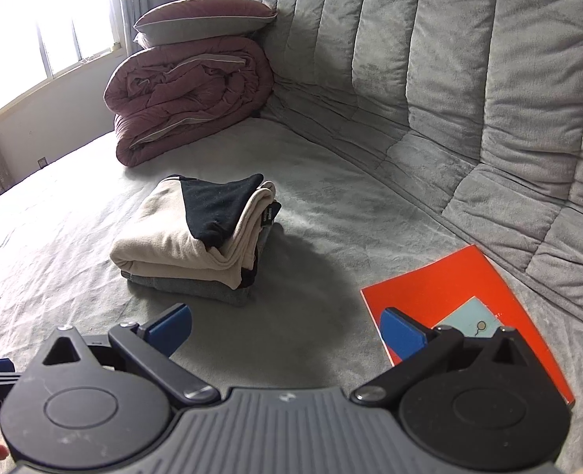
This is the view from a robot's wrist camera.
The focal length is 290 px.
Operator: Is point (219,107) nearer the camera than point (337,128) is? Answer yes or no.
Robot: no
Operator: Is point (316,280) nearer the camera than point (342,111) is? Answer yes or no.
Robot: yes
Operator: Is point (170,27) nearer the camera than point (532,218) is? Answer yes or no.
Robot: no
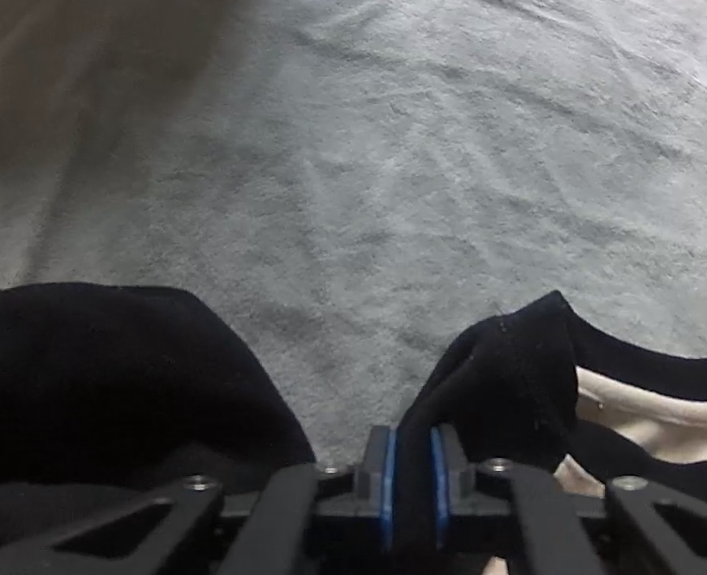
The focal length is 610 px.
Operator: Is point (466,347) nearer the camera than point (523,244) is? Answer yes or no.
Robot: yes
Operator: Is point (382,108) nearer the camera than point (505,347) is? Answer yes or no.
Robot: no
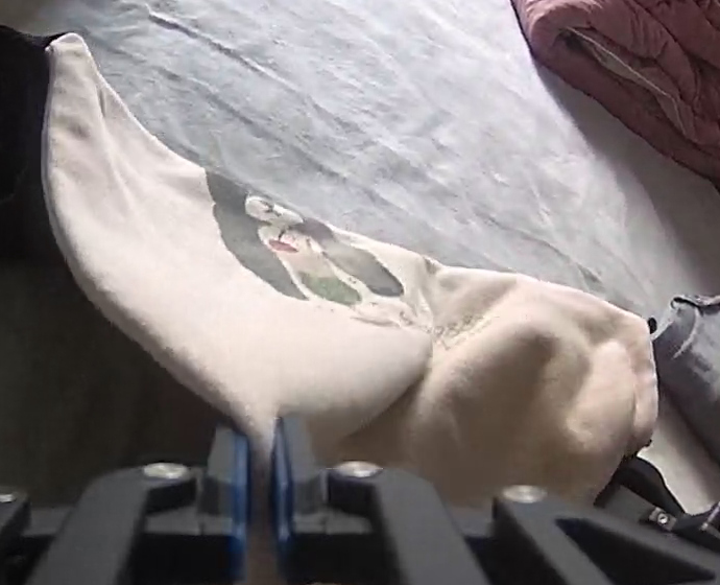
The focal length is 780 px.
Operator: Is point (169,408) nearer the camera than point (357,477) is? Answer yes or no.
Robot: no
Operator: Is point (185,548) nearer the camera than point (661,330) is? Answer yes or no.
Robot: yes
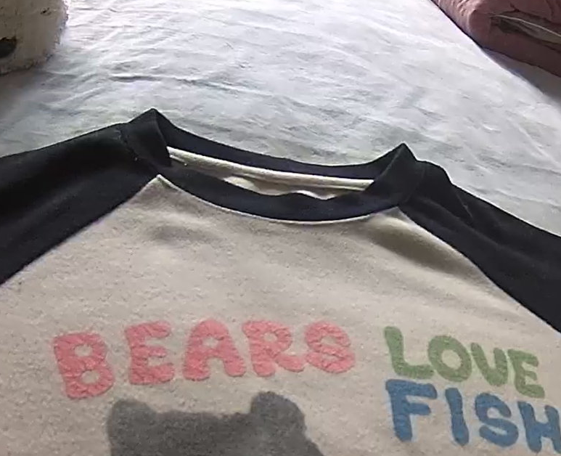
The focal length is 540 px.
Operator: Is point (424,125) nearer the camera than point (108,404) is? Answer yes or no.
Robot: no
Operator: Is point (208,137) nearer the camera than point (263,387) is? Answer yes or no.
Robot: no
